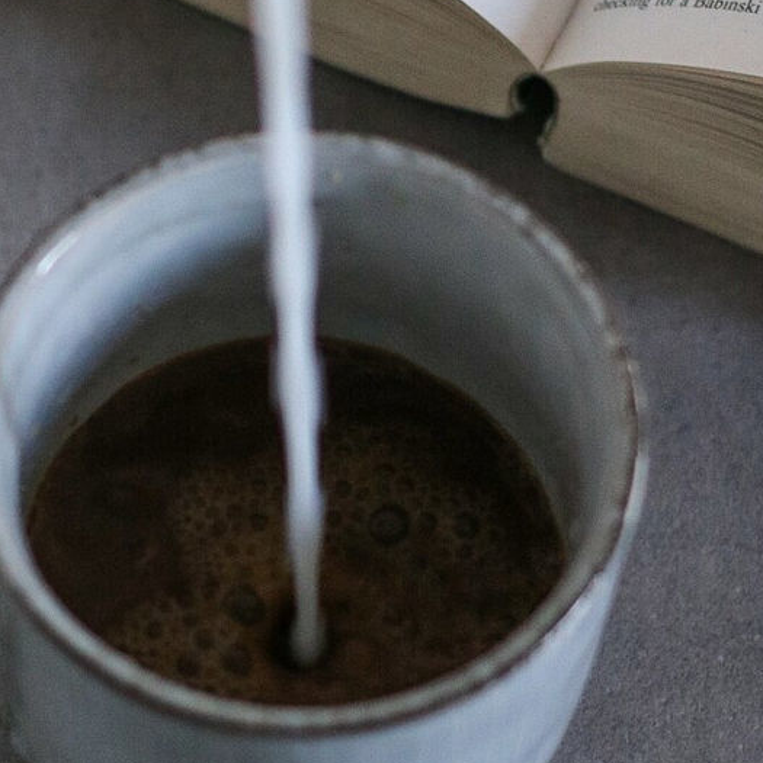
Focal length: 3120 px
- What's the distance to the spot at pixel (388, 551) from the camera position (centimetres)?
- 44.4 cm
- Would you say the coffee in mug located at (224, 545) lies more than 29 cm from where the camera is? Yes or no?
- yes
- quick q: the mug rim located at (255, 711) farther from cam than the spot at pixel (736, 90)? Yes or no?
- no
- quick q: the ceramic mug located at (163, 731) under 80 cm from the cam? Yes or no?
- yes
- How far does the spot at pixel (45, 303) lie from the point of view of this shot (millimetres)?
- 408 mm
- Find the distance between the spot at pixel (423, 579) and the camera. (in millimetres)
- 440 mm
